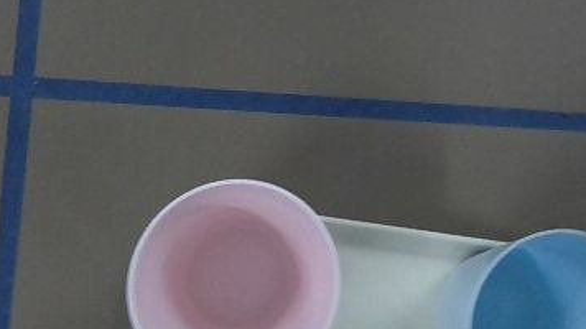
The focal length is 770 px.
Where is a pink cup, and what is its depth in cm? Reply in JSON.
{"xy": [234, 267], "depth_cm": 35.8}
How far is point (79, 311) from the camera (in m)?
0.350
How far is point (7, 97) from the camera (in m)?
0.355
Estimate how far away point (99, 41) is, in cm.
36.3
